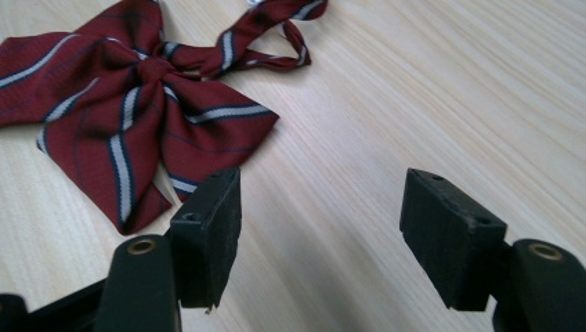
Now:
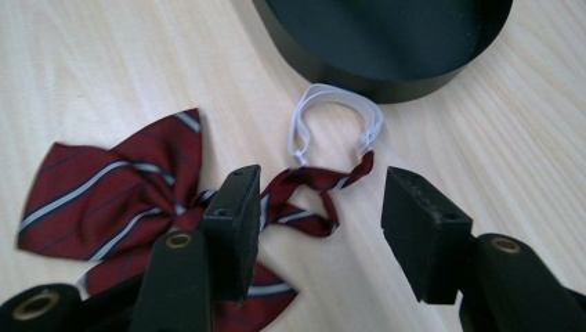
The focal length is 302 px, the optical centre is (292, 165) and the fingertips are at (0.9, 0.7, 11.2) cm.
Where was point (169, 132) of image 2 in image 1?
[125, 8]
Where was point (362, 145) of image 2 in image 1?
out of view
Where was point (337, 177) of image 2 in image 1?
[300, 4]
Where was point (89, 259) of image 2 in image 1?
[47, 119]
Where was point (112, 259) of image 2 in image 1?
[70, 115]
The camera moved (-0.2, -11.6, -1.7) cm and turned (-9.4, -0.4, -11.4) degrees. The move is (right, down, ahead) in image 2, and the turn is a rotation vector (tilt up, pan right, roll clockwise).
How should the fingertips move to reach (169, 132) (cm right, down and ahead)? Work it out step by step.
Same point in image 1: (125, 8)
Lens distortion: small
With the camera's turn undone = (125, 8) rotated by (9.4, 0.4, 11.4) degrees = (152, -95)
Shift in y = -95 − 132 = -227 px
Pixels from centre = -95 − 165 = -260 px
Depth = (focal length × move down − pixels from centre × move ahead) ÷ shift = (302 × (-11.6) − (-260) × (-1.7)) ÷ (-227) = (-3503.2 − 442) ÷ (-227) = -3945.2 ÷ (-227) = 17.4 cm
Right of the camera = (x − centre x) × depth ÷ focal length = (169 − 292) × 17.4 ÷ 302 = -7.1 cm
Down from the camera = (y − centre y) × depth ÷ focal length = (132 − 165) × 17.4 ÷ 302 = -1.9 cm
Offset = (right, down, depth) − fingertips = (-7.1, -1.9, 17.4) − (0.9, 0.7, 11.2) = (-8.0, -2.6, 6.2) cm
Would closing now pinch that exact spot? no
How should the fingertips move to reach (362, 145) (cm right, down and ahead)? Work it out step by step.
Same point in image 1: out of view, so can't triangulate
Depth by eye ≈ 18.3 cm
Right of the camera = (x − centre x) × depth ÷ focal length = (362 − 292) × 18.3 ÷ 302 = 4.2 cm
Down from the camera = (y − centre y) × depth ÷ focal length = (145 − 165) × 18.3 ÷ 302 = -1.2 cm
Offset = (right, down, depth) − fingertips = (4.2, -1.2, 18.3) − (0.9, 0.7, 11.2) = (3.3, -1.9, 7.1) cm
Would closing now pinch that exact spot? no
